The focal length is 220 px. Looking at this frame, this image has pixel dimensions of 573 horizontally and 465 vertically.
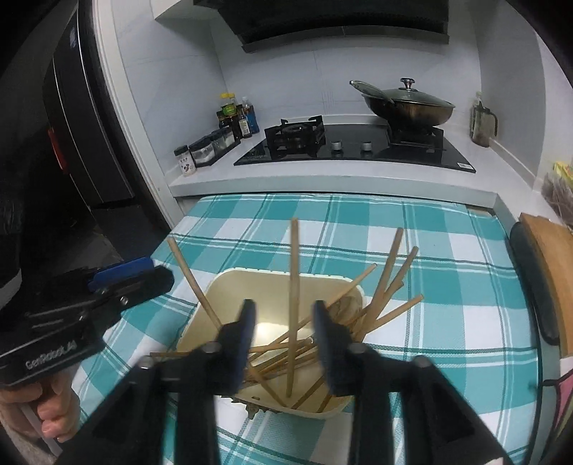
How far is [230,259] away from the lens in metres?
0.444

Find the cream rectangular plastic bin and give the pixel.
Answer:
[287,283]

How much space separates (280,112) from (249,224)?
0.764 metres

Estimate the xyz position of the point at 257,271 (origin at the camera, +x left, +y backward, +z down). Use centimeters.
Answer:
(2.7, -23.3, 2.6)

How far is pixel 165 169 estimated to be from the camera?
0.689m

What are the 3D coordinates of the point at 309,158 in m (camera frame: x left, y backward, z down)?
(-0.077, -0.593, -0.257)

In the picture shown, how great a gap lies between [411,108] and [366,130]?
0.292m

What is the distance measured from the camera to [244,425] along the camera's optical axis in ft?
0.690

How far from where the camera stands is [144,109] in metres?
0.533

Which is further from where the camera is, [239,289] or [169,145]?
[169,145]

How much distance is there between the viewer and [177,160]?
691 millimetres

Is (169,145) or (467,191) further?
(169,145)

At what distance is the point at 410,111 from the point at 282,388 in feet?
2.309

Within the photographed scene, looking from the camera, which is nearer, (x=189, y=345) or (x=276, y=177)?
(x=189, y=345)

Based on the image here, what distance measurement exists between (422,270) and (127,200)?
3.580 feet

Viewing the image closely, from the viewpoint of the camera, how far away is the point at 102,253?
1999mm

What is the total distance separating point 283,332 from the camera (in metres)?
0.299

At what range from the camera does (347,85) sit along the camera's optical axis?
75.4cm
